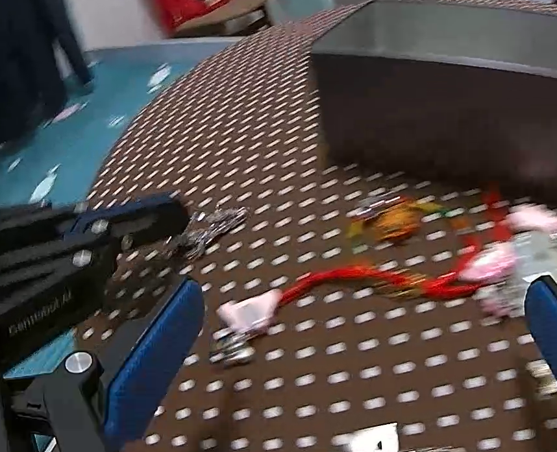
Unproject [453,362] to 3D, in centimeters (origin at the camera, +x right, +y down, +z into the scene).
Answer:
(5.9, 5.1, 12.8)

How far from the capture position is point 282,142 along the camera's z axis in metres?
0.249

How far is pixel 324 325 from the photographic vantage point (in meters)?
0.154

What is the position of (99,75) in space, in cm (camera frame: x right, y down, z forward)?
(-68.9, -51.5, 130.7)

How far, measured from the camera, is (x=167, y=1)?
1587mm

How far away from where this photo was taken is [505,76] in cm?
13.2

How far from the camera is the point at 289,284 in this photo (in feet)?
0.563

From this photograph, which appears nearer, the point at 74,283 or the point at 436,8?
the point at 74,283

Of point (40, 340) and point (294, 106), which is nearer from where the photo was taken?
point (40, 340)

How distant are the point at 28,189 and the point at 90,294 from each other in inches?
37.72

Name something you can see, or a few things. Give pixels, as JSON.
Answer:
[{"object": "dark jacket", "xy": [0, 30]}]

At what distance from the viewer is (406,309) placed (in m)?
0.148

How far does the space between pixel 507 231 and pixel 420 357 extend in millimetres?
70

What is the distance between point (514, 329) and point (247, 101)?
24.7 centimetres

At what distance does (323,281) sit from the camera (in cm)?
16.8

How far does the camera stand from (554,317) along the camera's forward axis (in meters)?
0.083

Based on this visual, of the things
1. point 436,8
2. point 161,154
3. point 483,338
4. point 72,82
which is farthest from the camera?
point 72,82

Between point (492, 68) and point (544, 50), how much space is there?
96 mm
